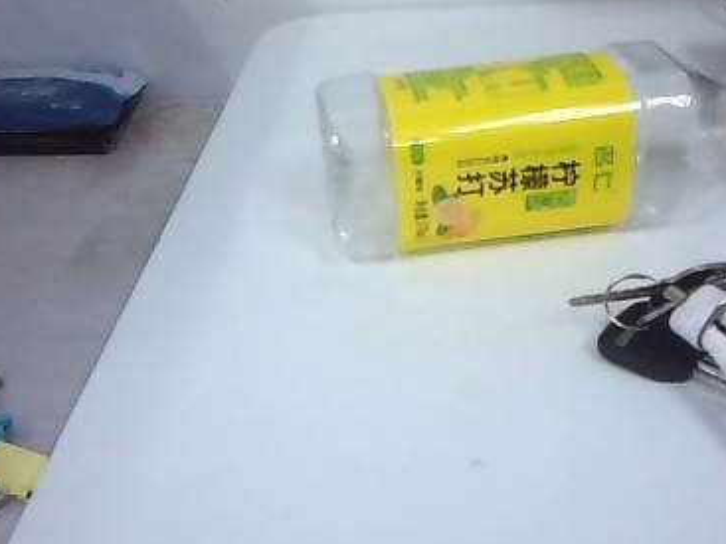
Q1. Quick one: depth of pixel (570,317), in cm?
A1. 28.8

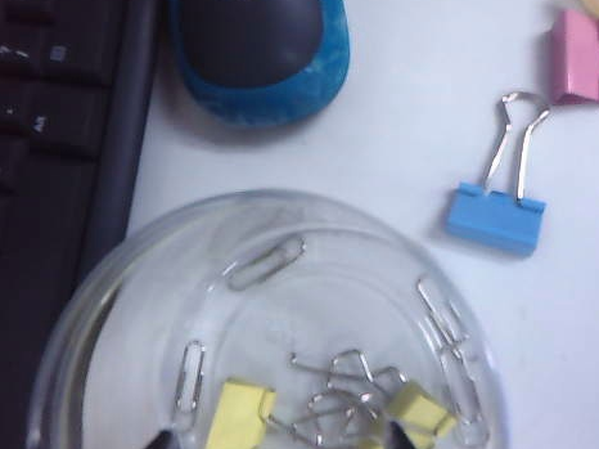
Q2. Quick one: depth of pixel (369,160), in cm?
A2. 18.5

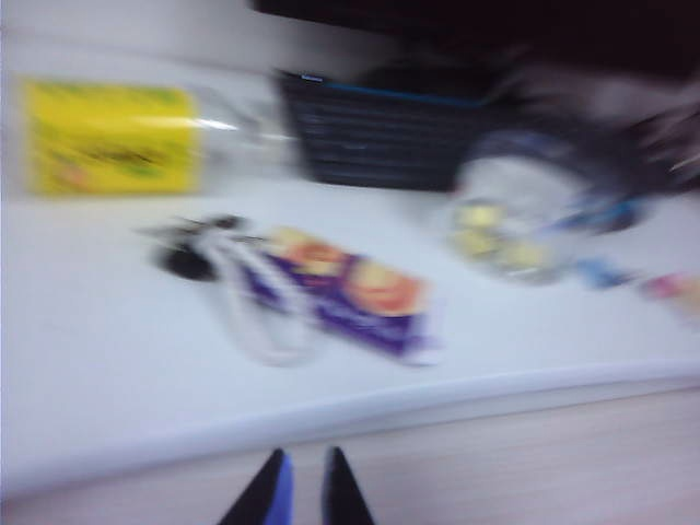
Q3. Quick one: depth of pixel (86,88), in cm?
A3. 27.1

